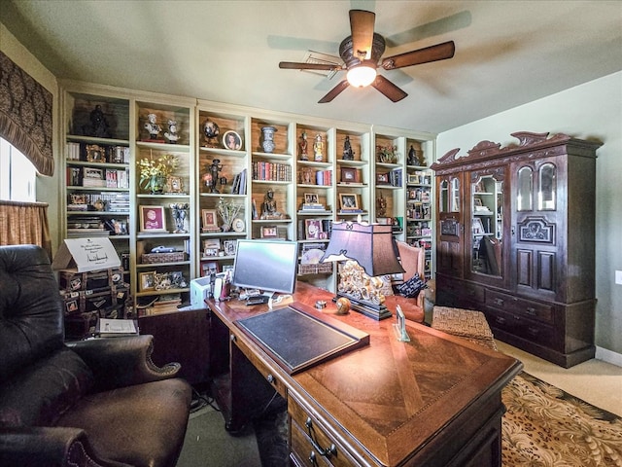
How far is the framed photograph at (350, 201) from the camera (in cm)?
393.0
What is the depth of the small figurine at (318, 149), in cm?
375.0
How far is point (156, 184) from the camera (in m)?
2.934
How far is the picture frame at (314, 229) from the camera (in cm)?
374.0
